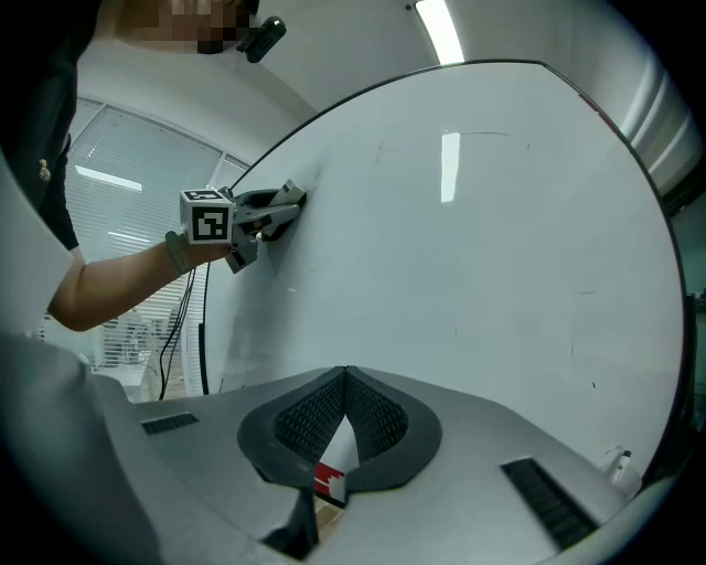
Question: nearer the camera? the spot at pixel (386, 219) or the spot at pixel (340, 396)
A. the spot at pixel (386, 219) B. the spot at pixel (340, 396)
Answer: B

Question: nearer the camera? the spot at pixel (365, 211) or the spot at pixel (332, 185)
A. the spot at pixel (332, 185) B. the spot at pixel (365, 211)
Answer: B

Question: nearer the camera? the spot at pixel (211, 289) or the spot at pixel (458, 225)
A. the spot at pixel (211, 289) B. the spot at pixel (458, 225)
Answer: B

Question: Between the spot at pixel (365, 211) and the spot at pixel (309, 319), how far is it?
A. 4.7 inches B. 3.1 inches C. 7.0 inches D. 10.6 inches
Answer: C

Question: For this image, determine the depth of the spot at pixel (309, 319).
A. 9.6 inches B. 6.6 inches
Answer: A

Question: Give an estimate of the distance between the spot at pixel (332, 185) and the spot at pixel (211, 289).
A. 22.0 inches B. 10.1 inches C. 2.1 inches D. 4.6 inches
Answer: A

